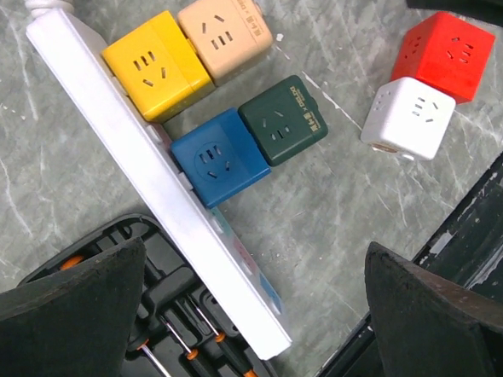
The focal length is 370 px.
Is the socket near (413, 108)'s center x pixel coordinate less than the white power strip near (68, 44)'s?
no
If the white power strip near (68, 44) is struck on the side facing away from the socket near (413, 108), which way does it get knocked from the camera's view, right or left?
right
